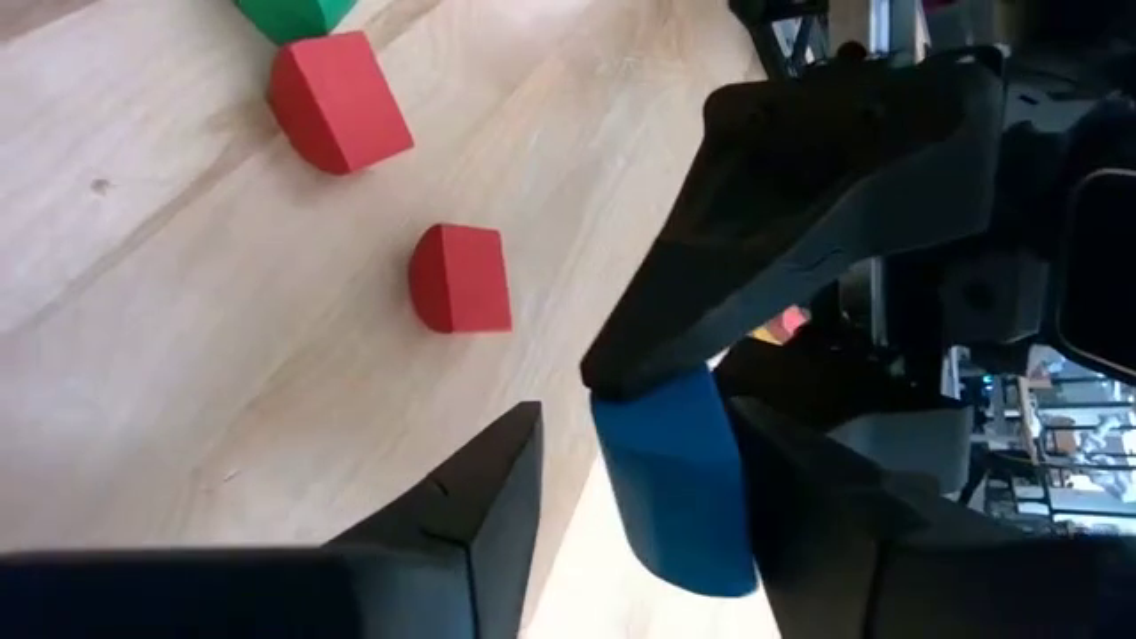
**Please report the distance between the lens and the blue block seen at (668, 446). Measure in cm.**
Approximately 8.7 centimeters.

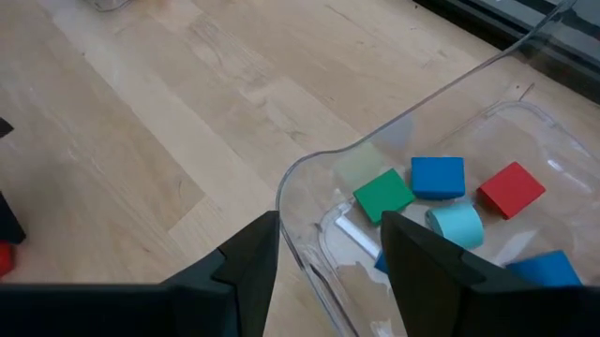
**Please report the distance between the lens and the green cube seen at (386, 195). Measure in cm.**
Approximately 23.6 centimeters.

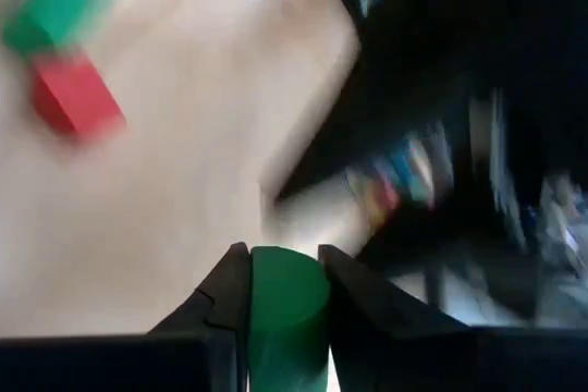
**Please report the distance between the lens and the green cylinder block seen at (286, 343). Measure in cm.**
Approximately 7.5 centimeters.

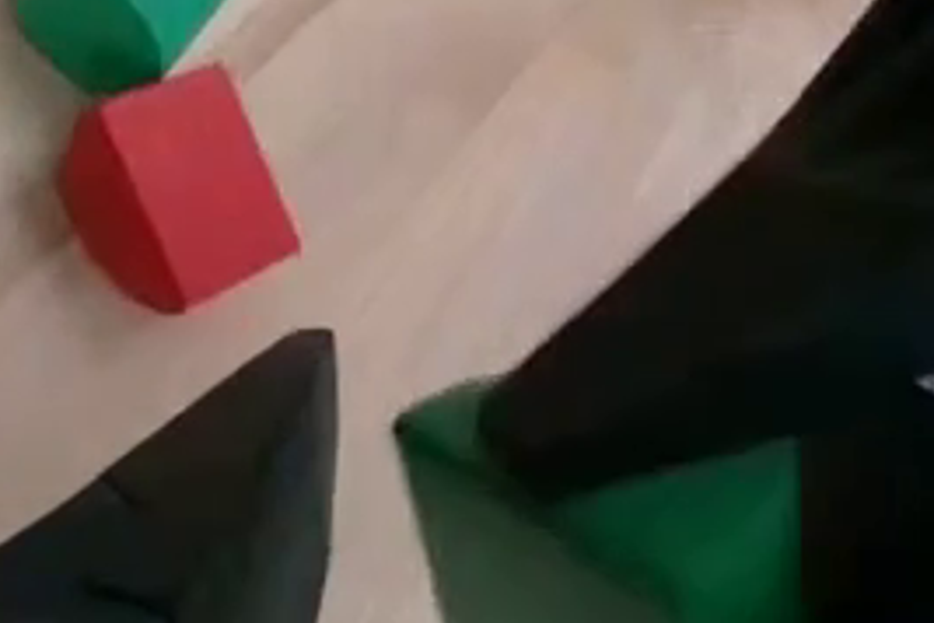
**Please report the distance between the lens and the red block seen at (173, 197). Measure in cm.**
Approximately 19.4 centimeters.

